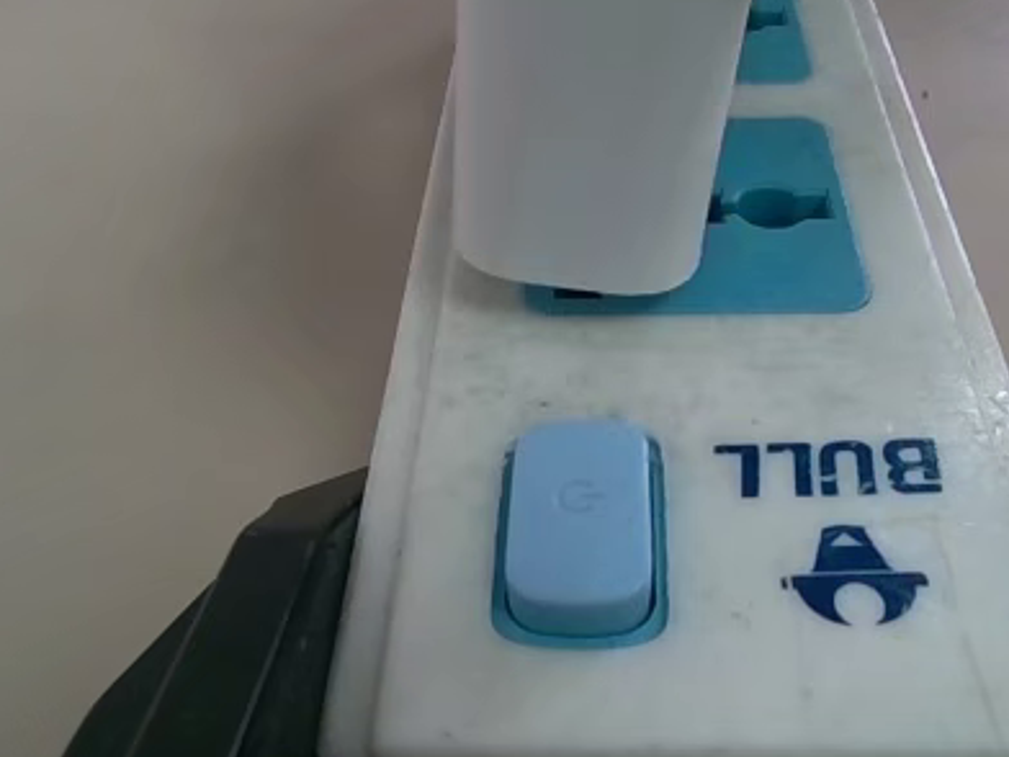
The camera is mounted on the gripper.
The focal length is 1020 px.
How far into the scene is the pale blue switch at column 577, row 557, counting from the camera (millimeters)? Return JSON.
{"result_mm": 77}
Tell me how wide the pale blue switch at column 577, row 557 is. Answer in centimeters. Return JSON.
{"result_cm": 1.1}
